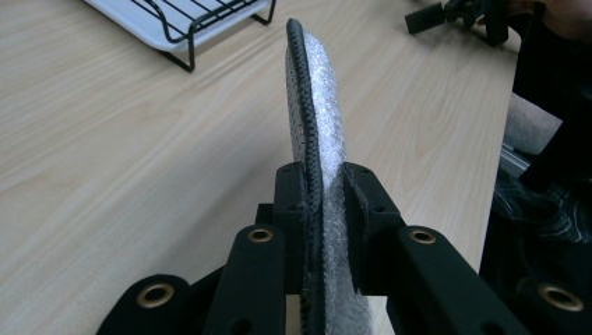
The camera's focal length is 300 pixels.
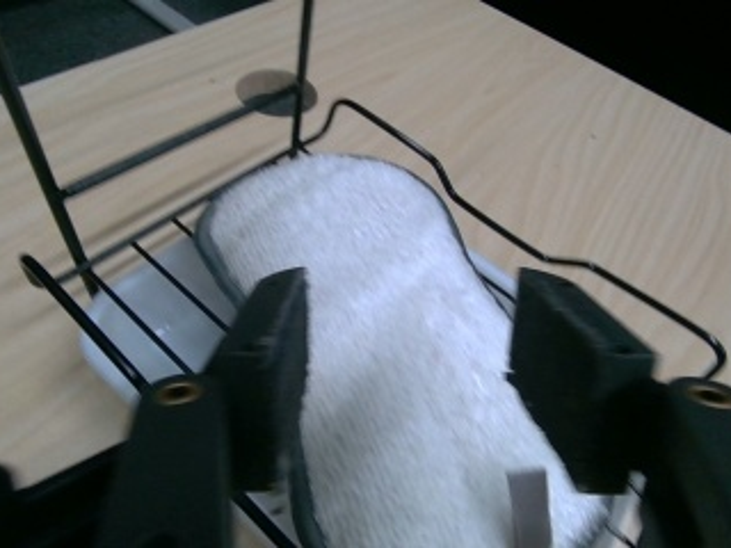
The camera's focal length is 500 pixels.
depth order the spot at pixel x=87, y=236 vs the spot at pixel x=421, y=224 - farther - the spot at pixel x=87, y=236
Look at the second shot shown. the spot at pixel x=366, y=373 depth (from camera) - 0.149 metres
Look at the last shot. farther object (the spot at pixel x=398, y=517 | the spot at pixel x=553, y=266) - the spot at pixel x=553, y=266
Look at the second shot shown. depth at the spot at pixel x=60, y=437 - 0.165 metres
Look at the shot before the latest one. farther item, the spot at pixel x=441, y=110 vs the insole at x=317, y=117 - the spot at pixel x=441, y=110
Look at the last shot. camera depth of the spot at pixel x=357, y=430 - 0.141 metres
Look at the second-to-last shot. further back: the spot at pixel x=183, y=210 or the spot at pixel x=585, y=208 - the spot at pixel x=585, y=208
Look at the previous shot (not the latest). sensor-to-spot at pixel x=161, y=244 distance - 0.165 metres
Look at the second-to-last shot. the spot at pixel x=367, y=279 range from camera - 0.080 metres
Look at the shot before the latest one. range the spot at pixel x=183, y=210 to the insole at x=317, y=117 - 0.110 metres
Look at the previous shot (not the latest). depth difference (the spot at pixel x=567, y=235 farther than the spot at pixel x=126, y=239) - 0.113 metres
